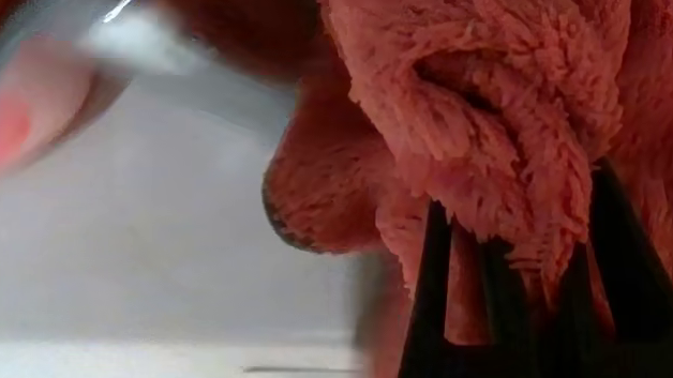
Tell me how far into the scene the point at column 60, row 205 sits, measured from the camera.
0.219 meters

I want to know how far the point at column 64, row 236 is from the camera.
0.216 meters

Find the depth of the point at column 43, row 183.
0.223 meters

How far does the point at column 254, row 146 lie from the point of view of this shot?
0.192 meters

